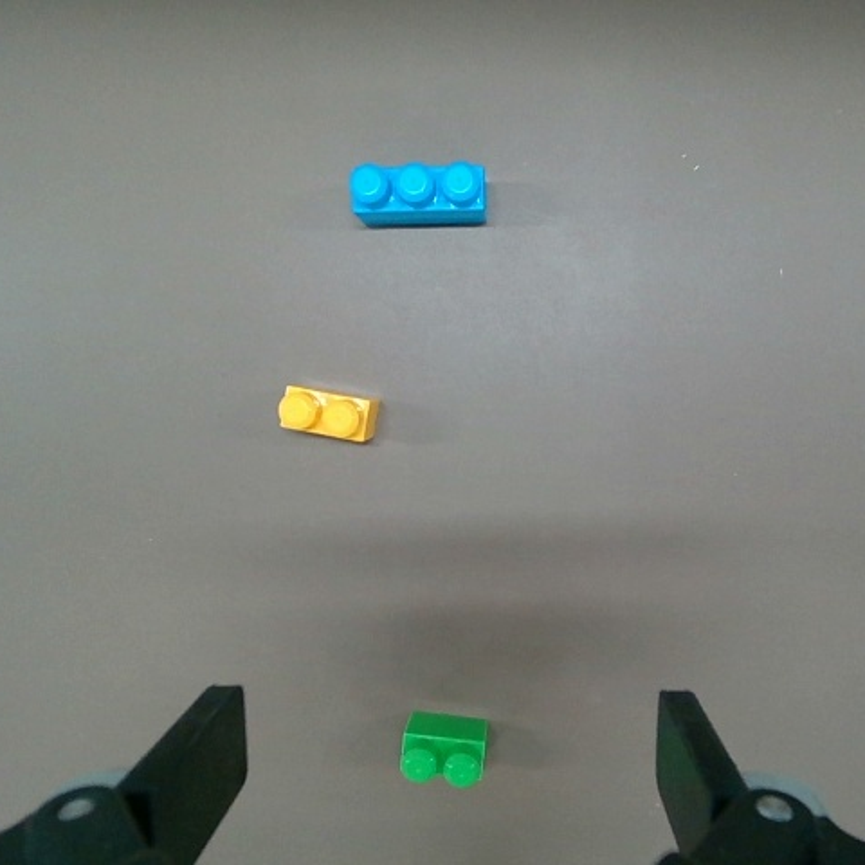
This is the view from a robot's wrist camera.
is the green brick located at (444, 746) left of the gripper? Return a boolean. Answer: true
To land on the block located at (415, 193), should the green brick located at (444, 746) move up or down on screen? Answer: up
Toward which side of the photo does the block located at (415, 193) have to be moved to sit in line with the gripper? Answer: right
